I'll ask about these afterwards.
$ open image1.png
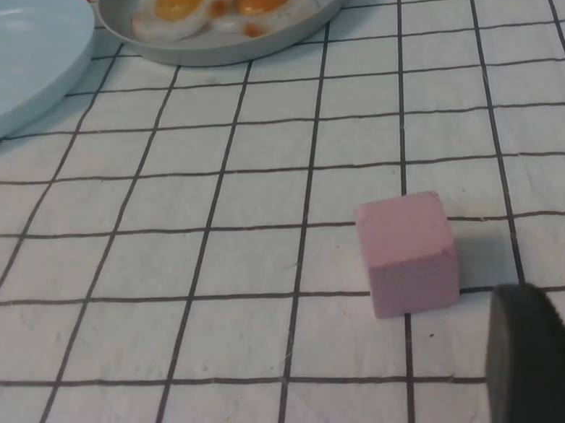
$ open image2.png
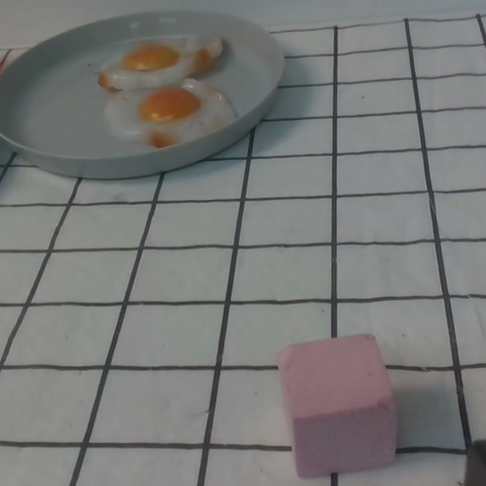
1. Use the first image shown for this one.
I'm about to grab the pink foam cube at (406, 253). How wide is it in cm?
Roughly 3 centimetres
